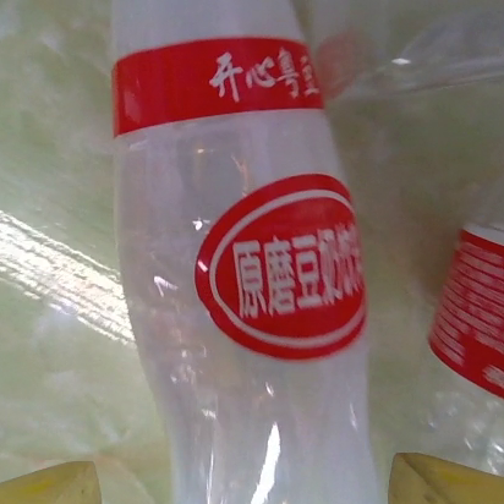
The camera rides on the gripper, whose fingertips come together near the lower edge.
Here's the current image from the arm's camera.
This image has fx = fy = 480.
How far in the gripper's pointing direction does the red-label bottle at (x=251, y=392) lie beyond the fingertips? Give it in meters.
about 0.006 meters
